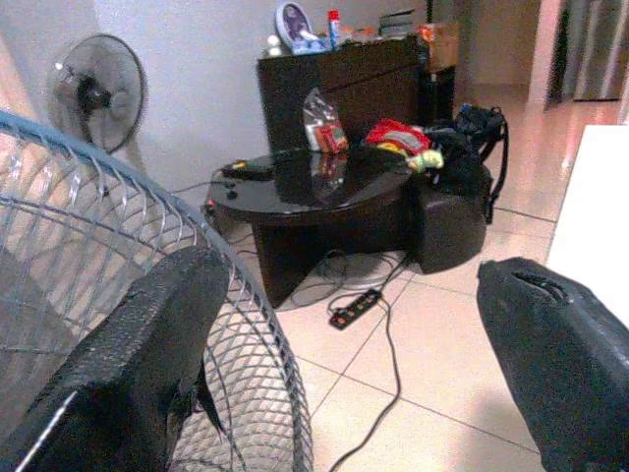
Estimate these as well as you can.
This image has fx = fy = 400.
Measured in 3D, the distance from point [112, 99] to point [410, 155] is 1056 millimeters.
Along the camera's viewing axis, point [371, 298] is 1265 millimeters out.
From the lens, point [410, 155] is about 1568 millimeters away.
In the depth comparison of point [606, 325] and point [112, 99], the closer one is point [606, 325].
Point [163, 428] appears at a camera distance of 67 millimeters.
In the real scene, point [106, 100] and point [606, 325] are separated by 1319 millimeters, point to point.
